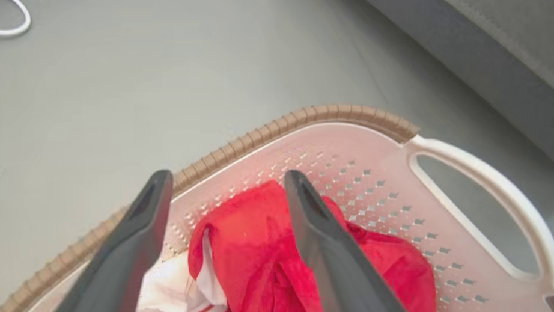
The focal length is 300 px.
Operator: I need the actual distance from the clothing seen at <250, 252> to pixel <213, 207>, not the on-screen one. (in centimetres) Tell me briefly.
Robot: Best guess: 4.2 centimeters.
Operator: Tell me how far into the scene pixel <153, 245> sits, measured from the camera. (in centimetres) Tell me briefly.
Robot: Maybe 8.1 centimeters.
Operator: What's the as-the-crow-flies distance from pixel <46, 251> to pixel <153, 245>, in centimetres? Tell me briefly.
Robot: Around 28.2 centimeters, point to point.
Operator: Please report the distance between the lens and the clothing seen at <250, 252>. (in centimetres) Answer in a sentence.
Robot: The camera is 20.0 centimeters from the clothing seen at <250, 252>.
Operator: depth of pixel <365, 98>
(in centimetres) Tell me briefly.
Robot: 40.3 centimeters, roughly.
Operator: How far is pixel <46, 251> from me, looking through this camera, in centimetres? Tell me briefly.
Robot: 26.8 centimeters, roughly.
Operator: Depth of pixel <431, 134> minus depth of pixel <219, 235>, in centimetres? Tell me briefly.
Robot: 20.1 centimeters more distance.
